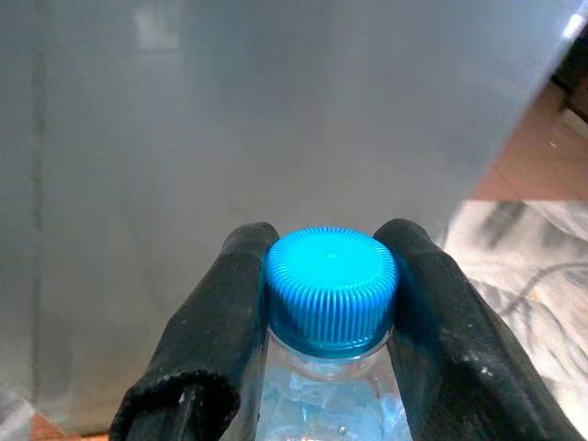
Pick the farther one: the point at [197, 168] or the point at [481, 231].
Answer: the point at [481, 231]
Between the point at [197, 168] and the point at [527, 250], how far is it in millimetres?
Answer: 1241 mm
Compare the depth of the point at [299, 272] and the point at [240, 30]. Which is farther?
Answer: the point at [240, 30]
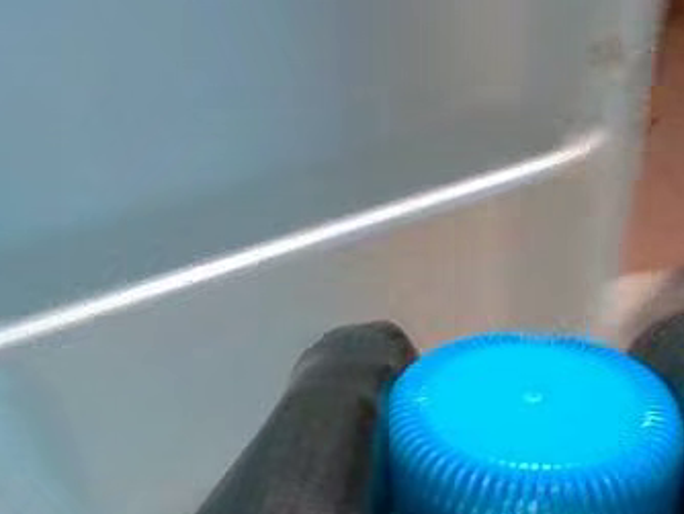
Pick the farther one: the point at [35, 377] or the point at [517, 230].
Answer: the point at [517, 230]
Between the point at [44, 512] and the point at [637, 504], how far is it in millimetres?
Answer: 397 mm
Compare the depth of the point at [394, 408] and the point at [388, 254]. Which is farther?
Answer: the point at [388, 254]
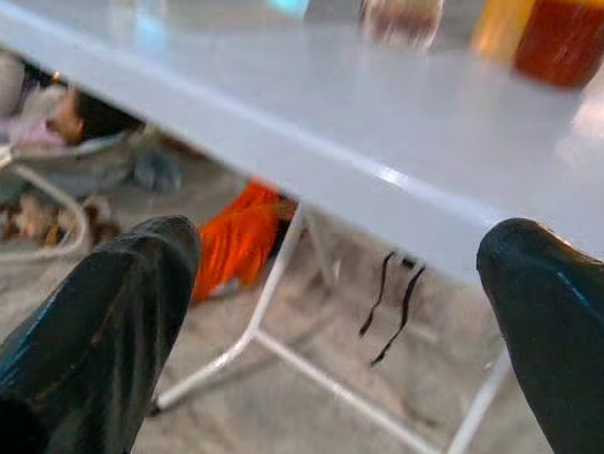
Pick the farther one: the point at [303, 108] or the point at [436, 435].
Answer: the point at [436, 435]
Between the point at [54, 222] and the point at [436, 435], how far is it in millimetres?
Answer: 1038 mm
Compare the depth of the point at [54, 222] and the point at [533, 68]. Which is farther?
Answer: the point at [54, 222]
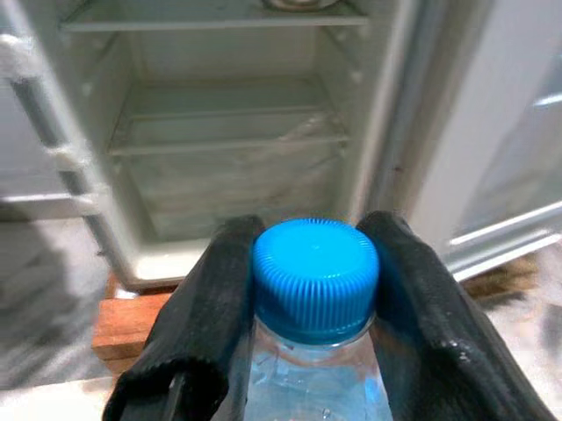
Pick the farther one: the point at [90, 141] or the point at [176, 301].
Answer: the point at [90, 141]
Between the point at [368, 198] and the point at [442, 193], how far is it in millimetres?
Answer: 121 mm
Compare the depth of the point at [535, 395] and the point at [442, 193]. Which is farther?
Answer: the point at [442, 193]
